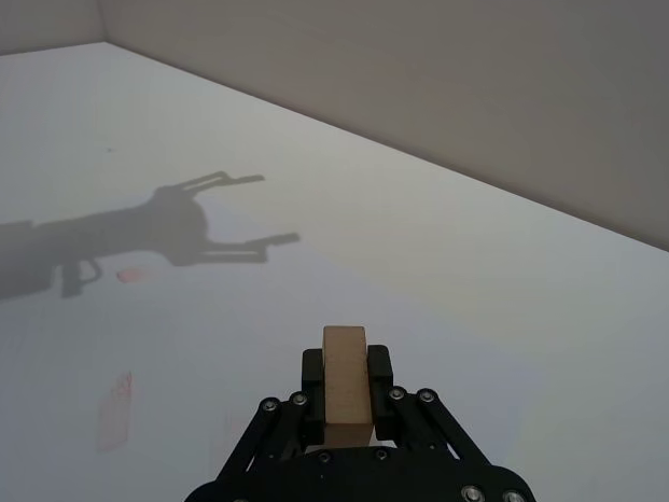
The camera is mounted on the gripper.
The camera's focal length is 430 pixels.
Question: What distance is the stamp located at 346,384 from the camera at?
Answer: Roughly 15.5 centimeters from the viewpoint.

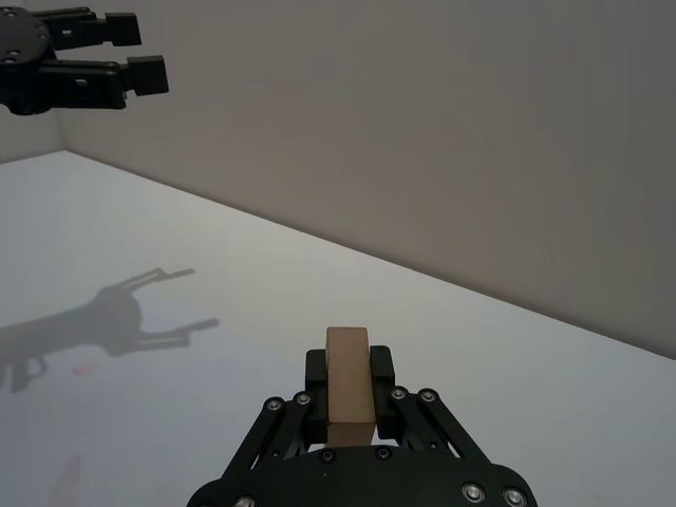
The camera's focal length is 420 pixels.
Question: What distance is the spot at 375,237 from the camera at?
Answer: Roughly 46.6 centimeters from the viewpoint.

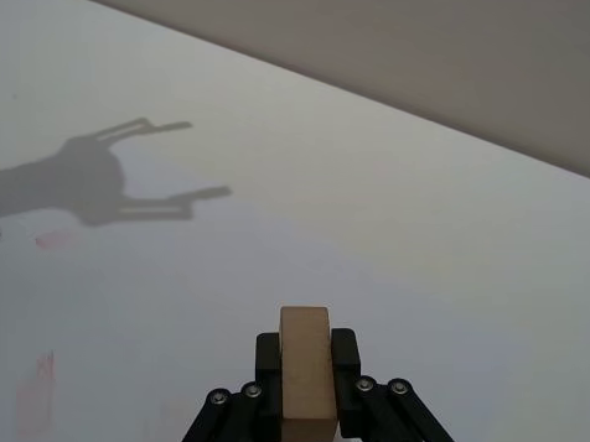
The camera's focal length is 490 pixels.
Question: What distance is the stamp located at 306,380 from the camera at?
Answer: Roughly 15.4 centimeters from the viewpoint.

